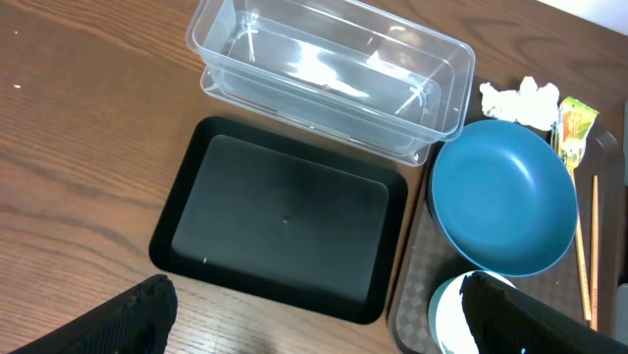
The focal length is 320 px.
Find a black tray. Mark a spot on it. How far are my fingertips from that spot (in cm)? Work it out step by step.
Where the fingertips would meet: pixel (313, 290), depth: about 9.5 cm
Black tray: pixel (280, 222), depth: about 39.9 cm
Forward = object depth - fingertip depth = 39.9 - 9.5 = 30.4 cm
Right of the fingertips: about -4.4 cm
Down from the fingertips: about 2.3 cm
Total distance = sqrt(forward^2 + right^2 + down^2) = sqrt(30.4^2 + (-4.4)^2 + 2.3^2) = 30.8 cm
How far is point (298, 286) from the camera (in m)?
0.384
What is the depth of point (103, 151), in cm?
39.3
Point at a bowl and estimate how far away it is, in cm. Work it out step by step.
Position in the image: (502, 191)
Edge pixels: (451, 242), (557, 157)
Span in pixels = sqrt((557 - 451)^2 + (242 - 157)^2) = 136 px
Actual span: about 18.7 cm
Depth = focal length * actual span / span in pixels = 320 * 18.7 / 136 = 44.0 cm
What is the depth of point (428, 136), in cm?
36.2
